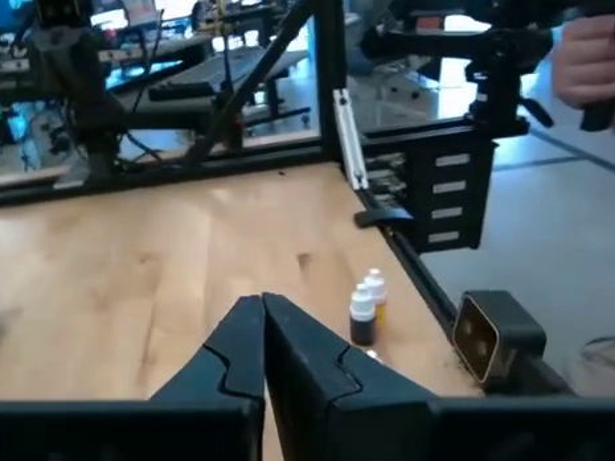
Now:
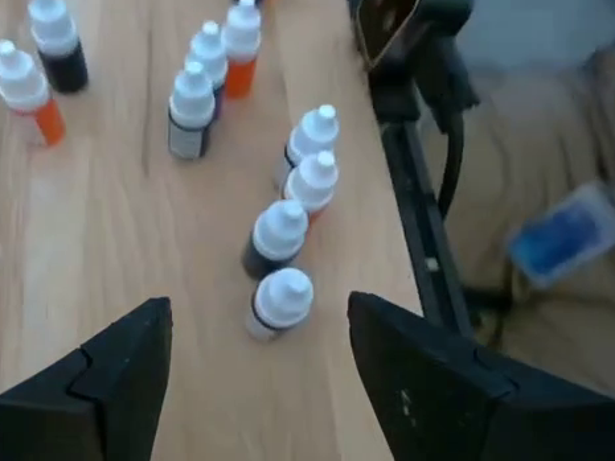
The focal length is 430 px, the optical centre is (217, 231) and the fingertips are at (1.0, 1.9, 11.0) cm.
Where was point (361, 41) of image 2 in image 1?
[466, 363]
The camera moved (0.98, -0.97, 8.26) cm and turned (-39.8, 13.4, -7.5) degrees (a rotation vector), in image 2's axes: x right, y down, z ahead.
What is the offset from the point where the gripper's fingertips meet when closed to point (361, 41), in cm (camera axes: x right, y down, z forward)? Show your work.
In image 1: (466, 363)
Lens distortion: too large to triangulate
Estimated depth ~ 21.3 cm
Right of the camera = (x - centre x) * depth / focal length = (361 - 217) * 21.3 / 430 = 7.1 cm
Down from the camera = (y - centre y) * depth / focal length = (41 - 231) * 21.3 / 430 = -9.4 cm
From the fingertips = (right, down, depth) - fingertips = (7.1, -9.4, 21.3) - (1.0, 1.9, 11.0) = (6.1, -11.3, 10.3) cm
Would the fingertips close on that exact spot? no
